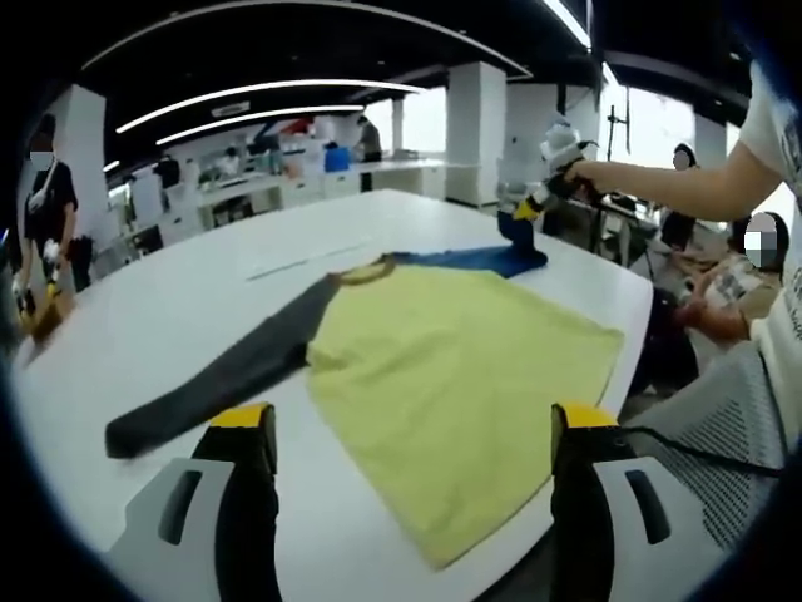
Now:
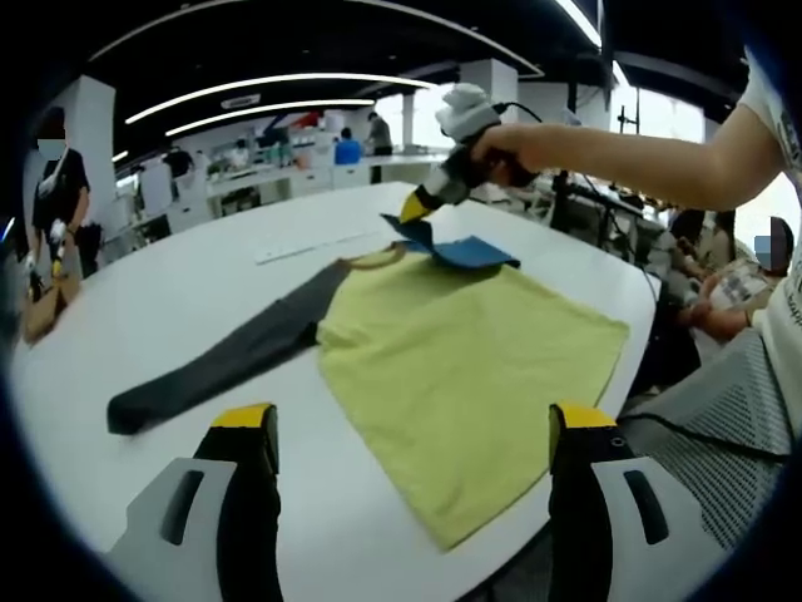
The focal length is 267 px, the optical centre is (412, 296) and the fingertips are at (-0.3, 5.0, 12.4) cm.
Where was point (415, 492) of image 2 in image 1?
[407, 512]
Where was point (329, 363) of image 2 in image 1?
[319, 385]
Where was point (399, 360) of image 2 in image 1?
[390, 380]
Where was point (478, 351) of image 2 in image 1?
[470, 367]
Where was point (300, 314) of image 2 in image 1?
[290, 333]
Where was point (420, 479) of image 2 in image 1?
[413, 499]
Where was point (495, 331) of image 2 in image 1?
[488, 345]
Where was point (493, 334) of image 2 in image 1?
[485, 348]
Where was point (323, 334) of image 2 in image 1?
[313, 354]
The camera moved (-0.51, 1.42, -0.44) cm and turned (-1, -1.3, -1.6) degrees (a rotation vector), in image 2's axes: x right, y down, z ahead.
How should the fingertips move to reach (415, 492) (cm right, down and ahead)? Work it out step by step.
Match in image 1: (407, 512)
Lens distortion: too large to triangulate
Depth by eye: about 15.8 cm
Right of the camera: about 0.2 cm
Down from the camera: about 14.4 cm
Offset = (right, down, depth) - fingertips = (0.2, 14.4, 15.8) - (-0.3, 5.0, 12.4) = (0.5, 9.4, 3.4) cm
Between the fingers? no
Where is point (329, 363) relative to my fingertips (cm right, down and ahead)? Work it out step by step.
Match in image 1: (319, 385)
Lens distortion: too large to triangulate
Depth by eye: about 26.6 cm
Right of the camera: about -8.7 cm
Down from the camera: about 7.1 cm
Offset = (right, down, depth) - fingertips = (-8.7, 7.1, 26.6) - (-0.3, 5.0, 12.4) = (-8.4, 2.1, 14.2) cm
Between the fingers? no
